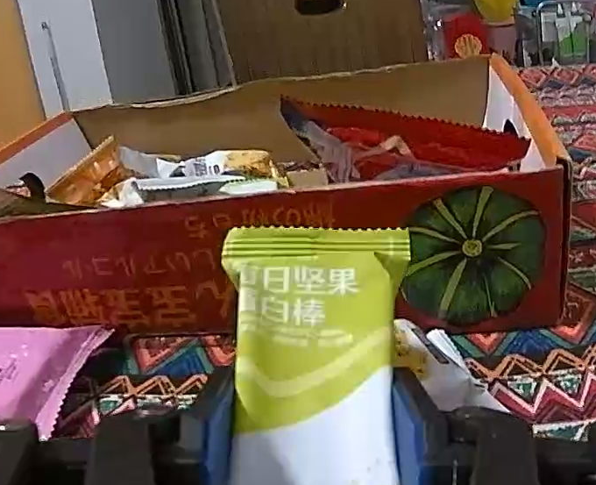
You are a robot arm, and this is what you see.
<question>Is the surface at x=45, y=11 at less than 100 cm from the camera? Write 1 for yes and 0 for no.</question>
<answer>0</answer>
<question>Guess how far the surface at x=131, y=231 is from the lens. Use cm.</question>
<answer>I'd estimate 25.5 cm.</answer>
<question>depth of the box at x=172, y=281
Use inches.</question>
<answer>Somewhere near 10.4 in.</answer>
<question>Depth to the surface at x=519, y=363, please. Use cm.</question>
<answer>23.2 cm or so.</answer>
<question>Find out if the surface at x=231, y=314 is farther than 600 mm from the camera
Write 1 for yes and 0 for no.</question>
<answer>0</answer>
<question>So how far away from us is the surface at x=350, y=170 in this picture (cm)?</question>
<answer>Its depth is about 27.2 cm.</answer>
